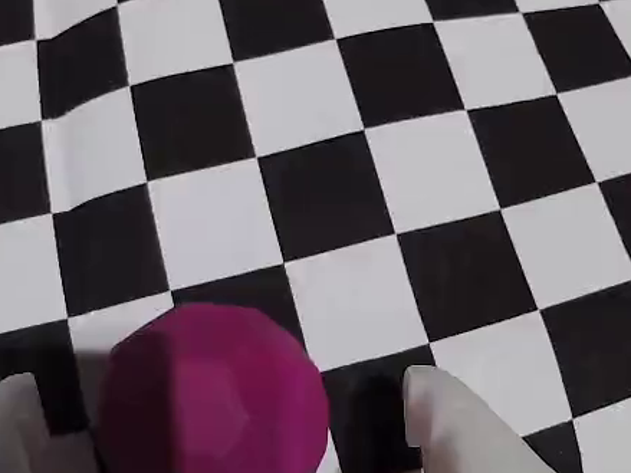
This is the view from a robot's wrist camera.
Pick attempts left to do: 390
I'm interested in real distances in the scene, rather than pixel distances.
Query: What's the as-the-crow-flies distance from the spot at x=117, y=319 to the spot at x=538, y=190? Round it.
Result: That's roughly 8 centimetres.
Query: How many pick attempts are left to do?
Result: 390 pick attempts
Query: Which object, the spot at x=443, y=56 or the pink ball at x=213, y=414, has more distance to the camera?
Result: The spot at x=443, y=56, it's more distant.
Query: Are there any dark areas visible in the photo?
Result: Yes, there are dark areas in the photo.
Query: Distance, the spot at x=526, y=374 to the pink ball at x=213, y=414? Round it.
Result: Close to 6 centimetres.
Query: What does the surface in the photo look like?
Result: It is covered in a black-and-white checkered pattern.
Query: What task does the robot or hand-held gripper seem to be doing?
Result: It seems to be grasping or handling a round magenta object.
